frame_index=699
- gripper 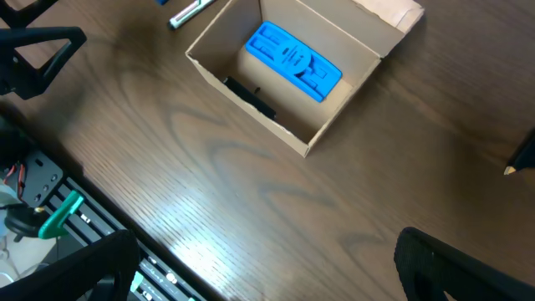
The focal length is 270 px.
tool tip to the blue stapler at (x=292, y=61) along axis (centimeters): 33.6
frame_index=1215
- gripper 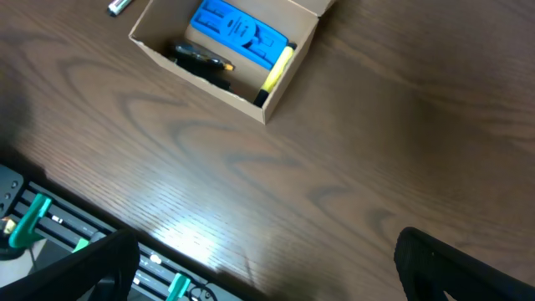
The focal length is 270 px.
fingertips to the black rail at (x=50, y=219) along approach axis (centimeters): 23.8
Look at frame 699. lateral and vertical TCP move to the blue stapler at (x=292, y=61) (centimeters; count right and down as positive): (3.7, -2.4)
